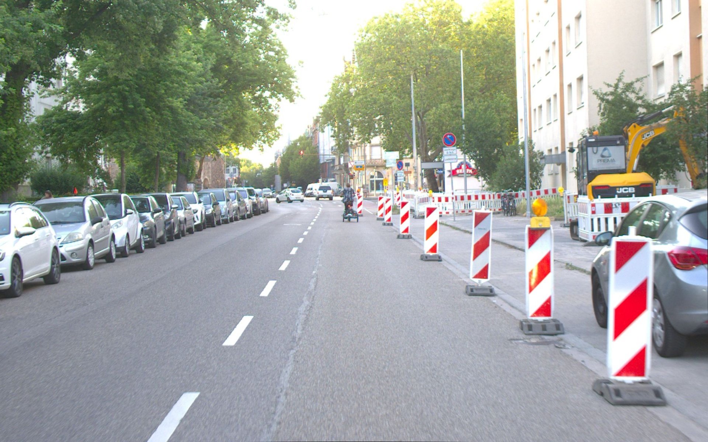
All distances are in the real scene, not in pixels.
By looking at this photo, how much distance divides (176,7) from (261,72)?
4165cm

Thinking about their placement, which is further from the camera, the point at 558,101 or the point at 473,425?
the point at 558,101

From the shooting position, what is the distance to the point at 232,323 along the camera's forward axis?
14.6 metres

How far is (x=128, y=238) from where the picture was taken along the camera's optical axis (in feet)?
97.7

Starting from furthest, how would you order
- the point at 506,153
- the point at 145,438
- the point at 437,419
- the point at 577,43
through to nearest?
the point at 506,153 → the point at 577,43 → the point at 437,419 → the point at 145,438

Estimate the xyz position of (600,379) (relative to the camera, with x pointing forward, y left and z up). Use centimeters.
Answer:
(1023, -202, -132)

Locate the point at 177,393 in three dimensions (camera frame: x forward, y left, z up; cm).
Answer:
(959, 133, -134)

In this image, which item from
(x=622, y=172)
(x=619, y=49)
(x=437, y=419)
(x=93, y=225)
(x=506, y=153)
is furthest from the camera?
(x=506, y=153)

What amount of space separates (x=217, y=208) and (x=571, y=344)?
40.2 metres

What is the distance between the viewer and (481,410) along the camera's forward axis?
8.97m

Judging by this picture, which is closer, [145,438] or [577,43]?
[145,438]

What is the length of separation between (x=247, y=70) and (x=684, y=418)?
7157 cm

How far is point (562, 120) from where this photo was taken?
68.2m

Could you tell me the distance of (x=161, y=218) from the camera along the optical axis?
3437cm

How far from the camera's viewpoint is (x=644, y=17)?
174 feet

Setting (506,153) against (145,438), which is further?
(506,153)

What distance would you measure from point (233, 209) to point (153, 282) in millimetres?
36549

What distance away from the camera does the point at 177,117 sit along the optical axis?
57.0m

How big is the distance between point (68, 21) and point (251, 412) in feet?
96.4

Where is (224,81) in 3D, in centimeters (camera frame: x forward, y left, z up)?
(6776, 681, 719)

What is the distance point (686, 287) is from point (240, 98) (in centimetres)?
6889

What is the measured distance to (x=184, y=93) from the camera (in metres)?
56.2

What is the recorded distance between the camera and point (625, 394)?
9.12 meters
